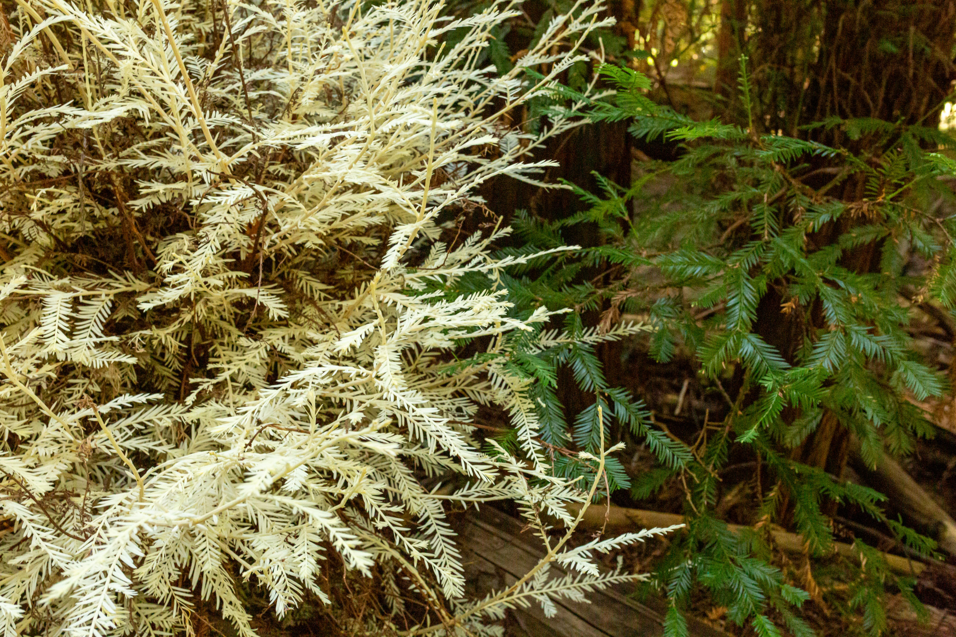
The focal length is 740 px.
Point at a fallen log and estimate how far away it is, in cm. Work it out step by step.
Location: (673, 518)
Opposite edges: (584, 513), (922, 564)
Size in pixels = sqrt((922 - 584)^2 + (564 - 513)^2) = 342 px
True size: about 48.0 cm
Distance from the camera = focal length * true size / size in pixels = 740 * 48.0 / 342 = 103.9 cm
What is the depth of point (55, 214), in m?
0.707
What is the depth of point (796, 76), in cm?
99.5
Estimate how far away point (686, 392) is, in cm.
131.9
